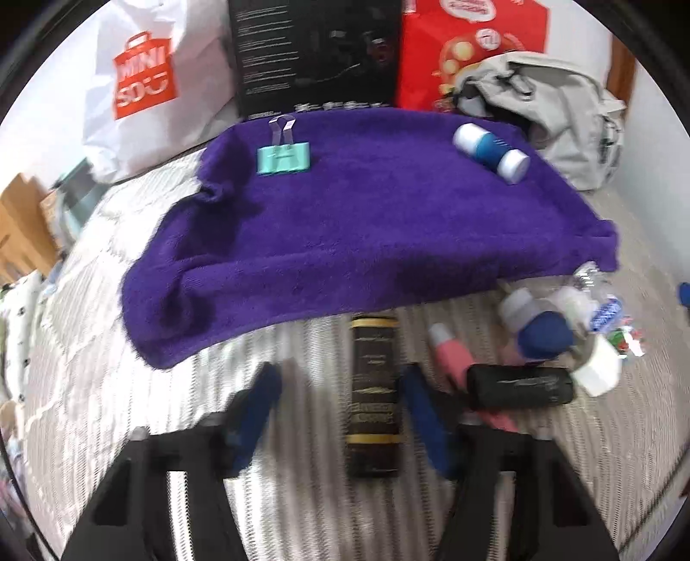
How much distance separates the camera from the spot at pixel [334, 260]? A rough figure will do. Maybe 0.12 m.
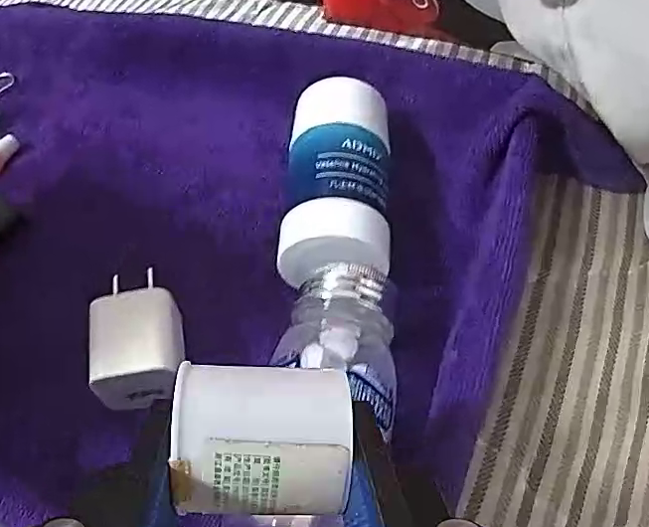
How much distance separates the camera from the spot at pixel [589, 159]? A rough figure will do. Maybe 0.22 m.
